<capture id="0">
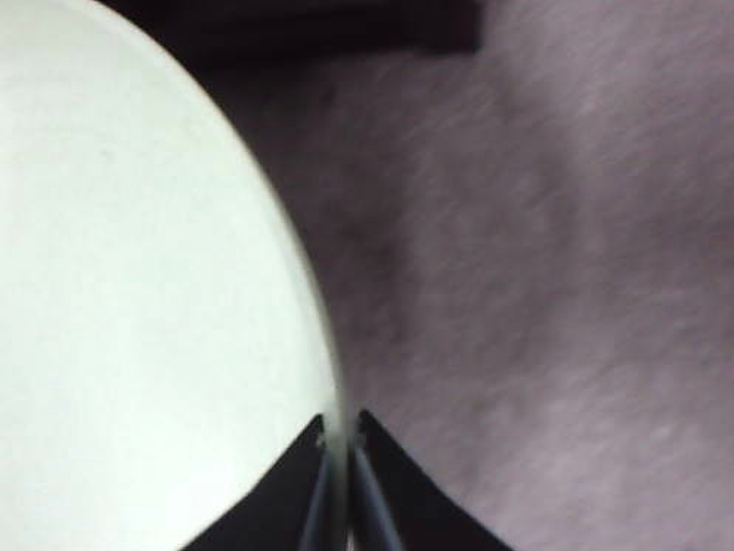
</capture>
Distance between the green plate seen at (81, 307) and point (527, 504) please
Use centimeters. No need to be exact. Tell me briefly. Just about 13 cm.
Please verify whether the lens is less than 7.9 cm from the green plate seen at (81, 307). No.
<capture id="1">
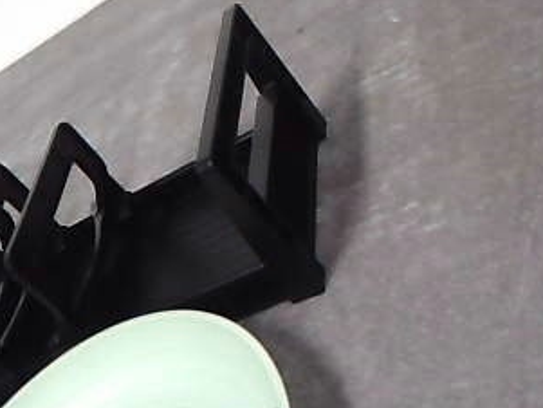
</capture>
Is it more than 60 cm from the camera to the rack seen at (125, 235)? No.
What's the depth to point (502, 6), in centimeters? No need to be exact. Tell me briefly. 40 cm from the camera.
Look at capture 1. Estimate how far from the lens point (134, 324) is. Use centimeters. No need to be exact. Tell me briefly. Looks like 34 cm.
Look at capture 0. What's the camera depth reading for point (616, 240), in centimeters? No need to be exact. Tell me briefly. 18 cm.
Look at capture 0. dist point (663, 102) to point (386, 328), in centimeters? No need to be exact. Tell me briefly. Close to 10 cm.
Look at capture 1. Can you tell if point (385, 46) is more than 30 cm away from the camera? Yes.
